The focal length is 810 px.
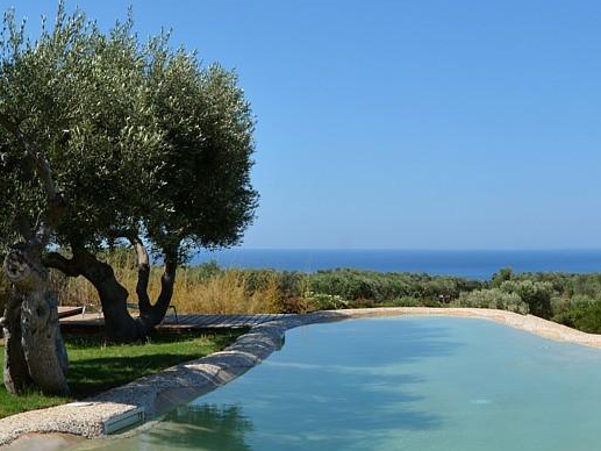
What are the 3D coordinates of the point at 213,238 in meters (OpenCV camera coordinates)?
(-1.42, 0.23, 13.97)

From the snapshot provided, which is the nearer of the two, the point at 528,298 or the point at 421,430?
the point at 421,430

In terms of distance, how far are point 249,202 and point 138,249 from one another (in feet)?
6.91

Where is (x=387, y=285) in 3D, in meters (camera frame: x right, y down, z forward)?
(2.72, 1.87, 25.09)

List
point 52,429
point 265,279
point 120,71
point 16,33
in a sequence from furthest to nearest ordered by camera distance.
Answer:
1. point 265,279
2. point 120,71
3. point 16,33
4. point 52,429

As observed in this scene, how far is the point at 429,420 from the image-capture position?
9.09 m

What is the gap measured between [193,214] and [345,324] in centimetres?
566

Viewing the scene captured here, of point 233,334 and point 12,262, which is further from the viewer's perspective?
point 233,334

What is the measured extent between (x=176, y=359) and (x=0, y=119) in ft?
14.3

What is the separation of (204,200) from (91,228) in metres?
2.02

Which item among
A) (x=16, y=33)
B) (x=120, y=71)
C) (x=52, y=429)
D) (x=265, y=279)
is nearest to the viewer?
(x=52, y=429)

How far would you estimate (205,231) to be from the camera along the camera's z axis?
13.7m

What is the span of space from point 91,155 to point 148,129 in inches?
65.3

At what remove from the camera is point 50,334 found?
872 centimetres

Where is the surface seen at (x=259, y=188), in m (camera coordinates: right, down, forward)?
(-0.71, -0.67, 15.33)

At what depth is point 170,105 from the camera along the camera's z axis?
1263 cm

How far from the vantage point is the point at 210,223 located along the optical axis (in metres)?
13.6

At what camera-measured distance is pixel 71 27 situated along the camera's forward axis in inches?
391

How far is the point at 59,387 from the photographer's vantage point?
29.0 feet

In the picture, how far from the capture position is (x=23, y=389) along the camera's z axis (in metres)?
8.88

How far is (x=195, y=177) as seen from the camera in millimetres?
13162

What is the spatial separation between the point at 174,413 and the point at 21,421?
6.24ft

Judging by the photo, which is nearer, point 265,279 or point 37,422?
point 37,422
